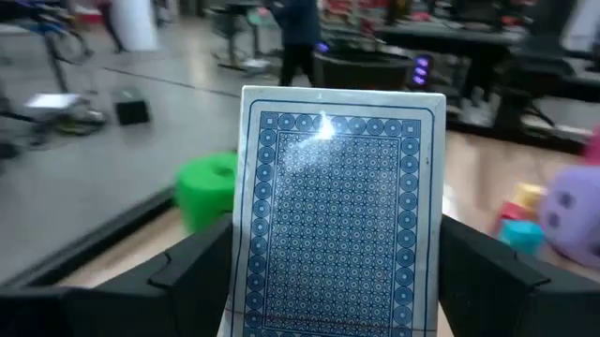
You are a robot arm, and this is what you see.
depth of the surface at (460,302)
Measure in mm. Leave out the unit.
81
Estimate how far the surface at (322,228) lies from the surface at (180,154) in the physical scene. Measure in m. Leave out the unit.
2.291
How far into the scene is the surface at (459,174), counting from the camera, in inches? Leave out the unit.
17.9
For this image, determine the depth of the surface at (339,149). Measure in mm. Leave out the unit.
91
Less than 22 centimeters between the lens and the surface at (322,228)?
Yes
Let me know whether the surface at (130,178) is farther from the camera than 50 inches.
Yes
